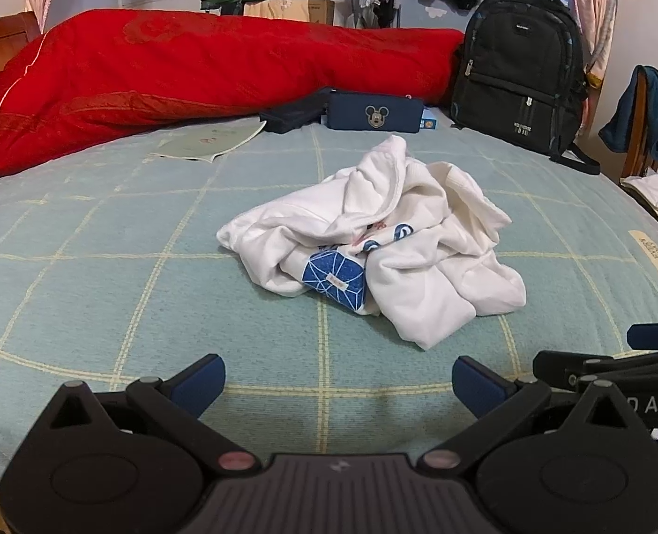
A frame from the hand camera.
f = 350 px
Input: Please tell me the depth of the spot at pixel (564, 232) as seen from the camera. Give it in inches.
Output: 15.9in.
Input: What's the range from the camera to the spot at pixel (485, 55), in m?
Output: 0.676m.
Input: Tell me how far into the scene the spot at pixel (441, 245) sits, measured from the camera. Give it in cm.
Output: 26.6cm.
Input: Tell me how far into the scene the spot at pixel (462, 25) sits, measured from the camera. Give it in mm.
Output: 1582mm.
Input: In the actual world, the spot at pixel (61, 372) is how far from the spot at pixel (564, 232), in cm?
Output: 58.9cm.
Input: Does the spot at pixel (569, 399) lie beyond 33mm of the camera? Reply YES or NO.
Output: YES.
